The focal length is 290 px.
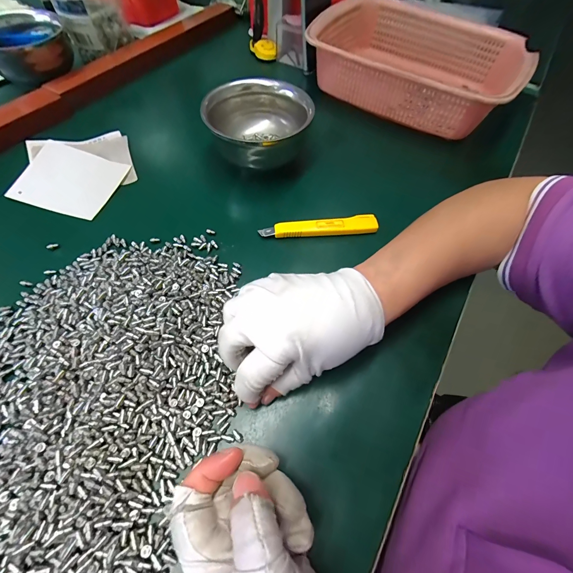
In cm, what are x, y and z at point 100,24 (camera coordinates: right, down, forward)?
(-29.3, -41.3, 45.2)

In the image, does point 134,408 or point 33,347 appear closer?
point 134,408

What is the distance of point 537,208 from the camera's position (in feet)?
0.804

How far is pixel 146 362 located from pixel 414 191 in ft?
1.592

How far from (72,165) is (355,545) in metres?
0.473

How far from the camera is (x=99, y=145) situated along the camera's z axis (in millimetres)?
377

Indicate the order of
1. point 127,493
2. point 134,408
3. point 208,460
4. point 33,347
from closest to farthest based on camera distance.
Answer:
1. point 208,460
2. point 127,493
3. point 134,408
4. point 33,347

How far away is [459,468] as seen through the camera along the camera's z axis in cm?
21.3

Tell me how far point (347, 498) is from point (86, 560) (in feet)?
0.563

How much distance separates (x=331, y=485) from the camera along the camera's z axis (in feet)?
0.721

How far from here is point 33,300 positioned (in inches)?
10.43

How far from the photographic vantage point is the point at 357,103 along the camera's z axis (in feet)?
1.404

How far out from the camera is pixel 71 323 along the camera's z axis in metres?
0.254

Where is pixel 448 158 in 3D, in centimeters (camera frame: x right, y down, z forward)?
(25.8, -20.5, 45.6)

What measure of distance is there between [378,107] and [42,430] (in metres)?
0.518

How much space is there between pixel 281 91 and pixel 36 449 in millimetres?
422

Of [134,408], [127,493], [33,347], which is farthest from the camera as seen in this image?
[33,347]

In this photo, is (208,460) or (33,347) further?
(33,347)

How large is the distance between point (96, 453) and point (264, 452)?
4.74 inches

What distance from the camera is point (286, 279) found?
217 mm

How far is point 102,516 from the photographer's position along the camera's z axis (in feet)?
0.594

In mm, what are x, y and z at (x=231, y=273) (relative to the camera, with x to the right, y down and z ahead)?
(-55, -13, 287)
